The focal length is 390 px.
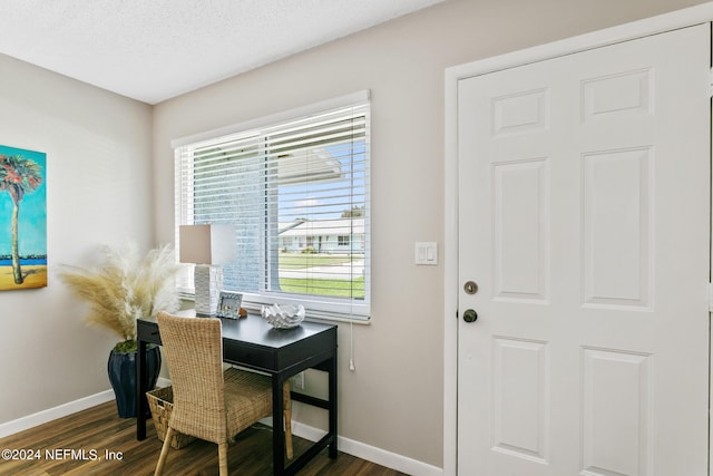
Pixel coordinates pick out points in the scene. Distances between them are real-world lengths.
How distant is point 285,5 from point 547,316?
195 cm

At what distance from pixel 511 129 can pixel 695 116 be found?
633mm

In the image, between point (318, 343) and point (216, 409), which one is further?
point (318, 343)

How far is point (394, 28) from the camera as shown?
2.08m

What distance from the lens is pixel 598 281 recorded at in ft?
5.16

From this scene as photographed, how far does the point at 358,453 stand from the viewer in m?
2.21

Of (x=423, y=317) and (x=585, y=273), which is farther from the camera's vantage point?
(x=423, y=317)

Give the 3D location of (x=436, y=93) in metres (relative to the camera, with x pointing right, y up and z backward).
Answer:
(0.40, 0.73, -1.95)

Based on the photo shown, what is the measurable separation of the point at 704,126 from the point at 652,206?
32cm

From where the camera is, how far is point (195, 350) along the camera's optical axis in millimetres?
1780

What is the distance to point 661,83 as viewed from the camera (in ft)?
4.78

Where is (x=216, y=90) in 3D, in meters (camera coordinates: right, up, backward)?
(-1.05, 1.11, -2.91)

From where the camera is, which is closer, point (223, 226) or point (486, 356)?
point (486, 356)

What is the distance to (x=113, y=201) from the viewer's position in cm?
305

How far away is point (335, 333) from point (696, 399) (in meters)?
1.61

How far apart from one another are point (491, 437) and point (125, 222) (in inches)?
120

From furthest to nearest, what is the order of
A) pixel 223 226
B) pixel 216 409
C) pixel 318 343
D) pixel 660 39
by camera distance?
pixel 223 226 → pixel 318 343 → pixel 216 409 → pixel 660 39

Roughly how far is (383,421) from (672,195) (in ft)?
5.59

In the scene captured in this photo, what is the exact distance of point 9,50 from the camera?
7.91 feet

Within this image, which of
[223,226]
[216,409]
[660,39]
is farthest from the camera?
[223,226]

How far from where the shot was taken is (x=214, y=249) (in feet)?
7.98

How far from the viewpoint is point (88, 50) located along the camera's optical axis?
240 cm

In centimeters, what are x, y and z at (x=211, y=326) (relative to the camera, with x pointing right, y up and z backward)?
(-65, -39, -172)
